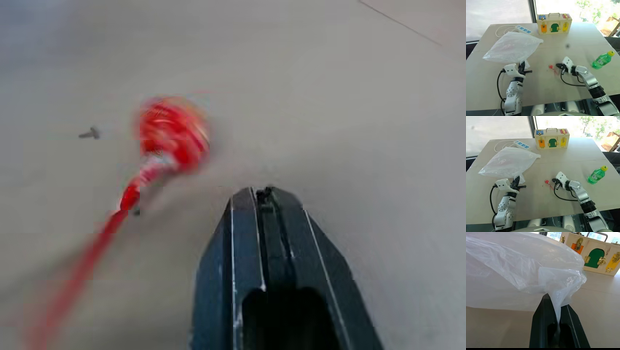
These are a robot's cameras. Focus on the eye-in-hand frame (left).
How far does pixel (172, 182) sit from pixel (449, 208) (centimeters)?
Around 10.4cm
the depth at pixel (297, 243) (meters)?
Around 0.065m
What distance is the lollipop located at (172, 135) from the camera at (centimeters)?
Around 11.2cm
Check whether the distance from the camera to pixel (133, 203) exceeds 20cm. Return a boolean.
False
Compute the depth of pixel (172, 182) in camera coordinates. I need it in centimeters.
Around 10.7cm
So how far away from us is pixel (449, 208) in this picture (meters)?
Around 0.106m
